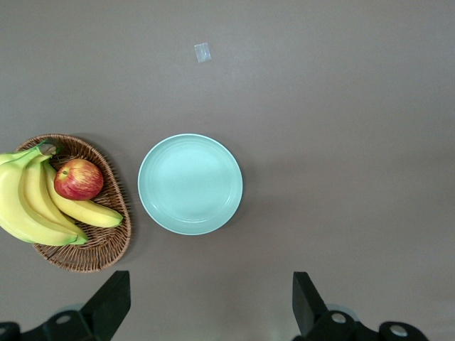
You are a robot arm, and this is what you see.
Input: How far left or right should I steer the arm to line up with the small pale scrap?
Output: left by 0.038 m
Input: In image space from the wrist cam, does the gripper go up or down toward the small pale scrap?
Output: up
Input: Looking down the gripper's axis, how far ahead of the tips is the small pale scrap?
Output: about 0.352 m
